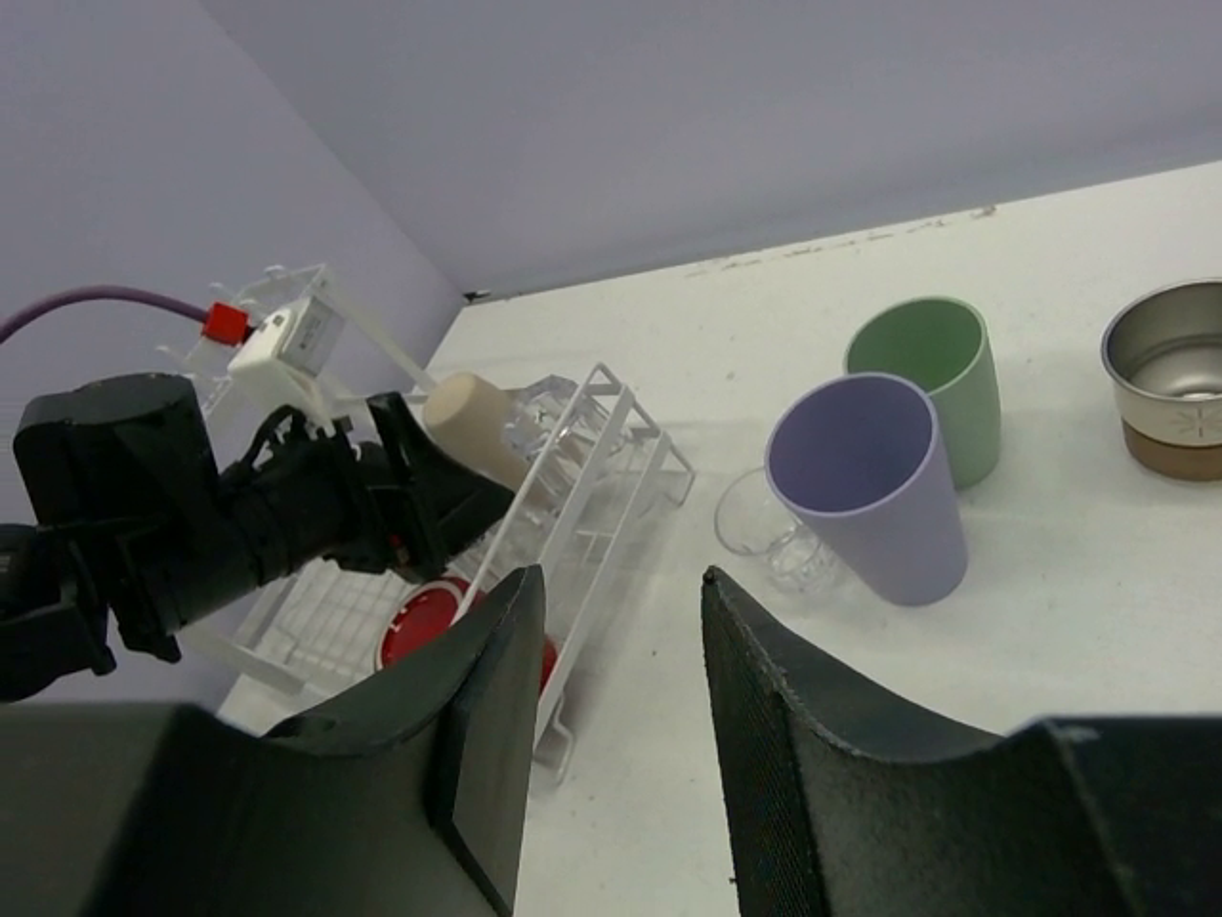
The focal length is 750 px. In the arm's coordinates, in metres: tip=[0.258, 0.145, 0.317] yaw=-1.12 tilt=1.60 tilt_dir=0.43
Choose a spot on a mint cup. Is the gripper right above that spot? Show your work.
Mint cup: at (930, 342)
Spot straight below the gripper: (971, 888)
Offset right in the image ≈ 0.073 m (as if seen from straight overhead; perspective puts the point's pixel left of the landing spot)
Offset up in the image ≈ 0.269 m
Image right, in the arm's axes = (cos(yaw), sin(yaw)) = (cos(-1.12), sin(-1.12)) = (0.436, -0.900)
Image up, in the arm's axes = (-sin(yaw), cos(yaw)) = (0.900, 0.436)
Move = offset right × image right + offset up × image up = 0.073 × (0.436, -0.900) + 0.269 × (0.900, 0.436) = (0.274, 0.052) m
Goal = tip + move = (0.258, 0.145) + (0.274, 0.052) = (0.532, 0.197) m
Distance to move = √(0.274² + 0.052²) = 0.279 m
Lined up (within 0.02 m)? 0.279 ≥ 0.02, so no
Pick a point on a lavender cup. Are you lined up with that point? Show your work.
Lavender cup: at (860, 467)
Spot straight below the gripper: (971, 888)
Offset right in the image ≈ 0.012 m (as if seen from straight overhead; perspective puts the point's pixel left of the landing spot)
Offset up in the image ≈ 0.204 m
Image right, in the arm's axes = (cos(yaw), sin(yaw)) = (cos(-1.12), sin(-1.12)) = (0.436, -0.900)
Image up, in the arm's axes = (-sin(yaw), cos(yaw)) = (0.900, 0.436)
Move = offset right × image right + offset up × image up = 0.012 × (0.436, -0.900) + 0.204 × (0.900, 0.436) = (0.189, 0.078) m
Goal = tip + move = (0.258, 0.145) + (0.189, 0.078) = (0.447, 0.223) m
Distance to move = √(0.189² + 0.078²) = 0.204 m
Lined up (within 0.02 m)? 0.204 ≥ 0.02, so no
